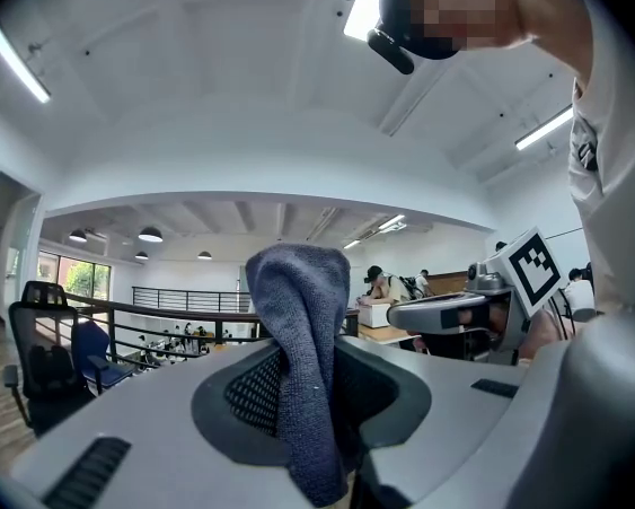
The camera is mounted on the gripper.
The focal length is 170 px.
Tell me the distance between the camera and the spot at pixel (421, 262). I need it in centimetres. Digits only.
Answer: 465
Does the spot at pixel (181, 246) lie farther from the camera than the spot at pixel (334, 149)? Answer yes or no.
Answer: yes
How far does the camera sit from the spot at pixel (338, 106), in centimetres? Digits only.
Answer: 193
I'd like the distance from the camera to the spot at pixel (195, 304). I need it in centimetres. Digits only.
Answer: 554
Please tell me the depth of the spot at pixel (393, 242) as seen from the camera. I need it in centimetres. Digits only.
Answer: 586
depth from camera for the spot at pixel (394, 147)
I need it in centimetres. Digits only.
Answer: 215
